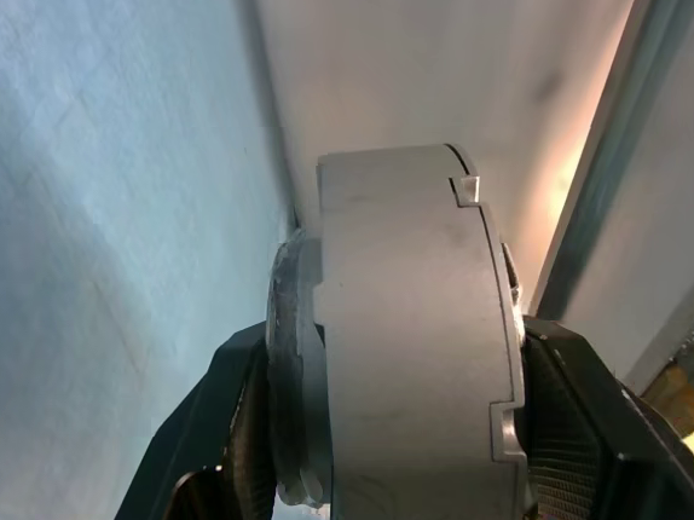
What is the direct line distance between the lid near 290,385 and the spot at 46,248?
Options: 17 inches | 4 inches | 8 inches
4 inches
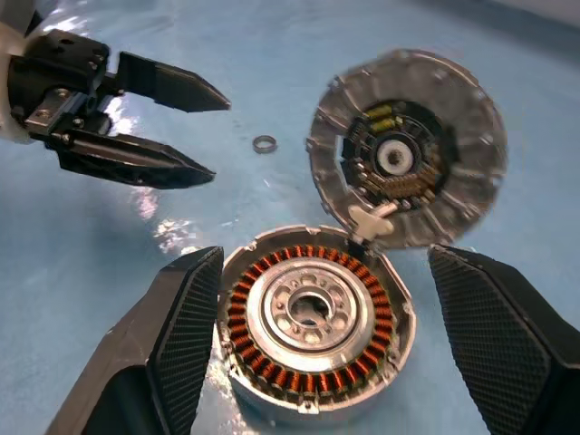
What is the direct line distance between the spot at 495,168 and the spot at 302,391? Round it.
5 inches
